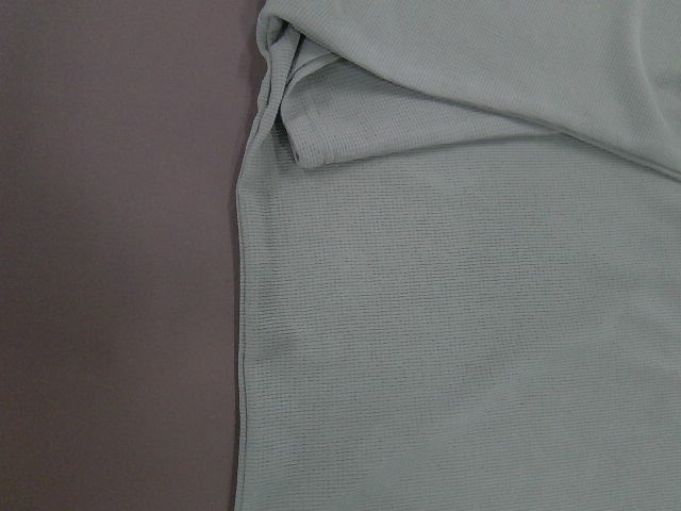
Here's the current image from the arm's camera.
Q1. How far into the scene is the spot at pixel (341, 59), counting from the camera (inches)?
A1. About 11 inches

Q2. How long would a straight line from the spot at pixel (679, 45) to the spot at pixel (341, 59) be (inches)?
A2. About 9 inches

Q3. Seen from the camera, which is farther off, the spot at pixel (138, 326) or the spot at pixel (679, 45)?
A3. The spot at pixel (679, 45)

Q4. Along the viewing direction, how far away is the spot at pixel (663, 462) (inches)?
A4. About 11 inches

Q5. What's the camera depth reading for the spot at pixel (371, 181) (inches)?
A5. About 11 inches

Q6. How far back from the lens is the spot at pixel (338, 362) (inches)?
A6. About 11 inches

